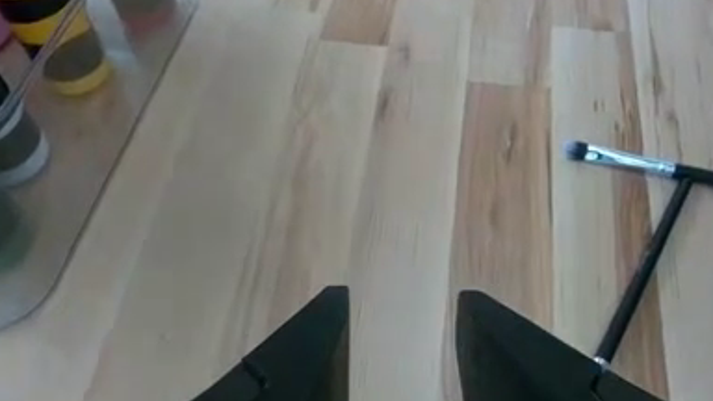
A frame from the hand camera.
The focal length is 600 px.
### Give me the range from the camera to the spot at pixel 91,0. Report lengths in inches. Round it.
10

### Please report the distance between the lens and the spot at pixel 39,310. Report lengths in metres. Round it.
0.25

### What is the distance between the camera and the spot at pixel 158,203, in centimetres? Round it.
28

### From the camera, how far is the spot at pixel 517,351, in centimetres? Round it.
8

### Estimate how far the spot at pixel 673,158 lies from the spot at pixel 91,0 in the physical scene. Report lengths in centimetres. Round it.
27

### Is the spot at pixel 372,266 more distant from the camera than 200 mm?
yes

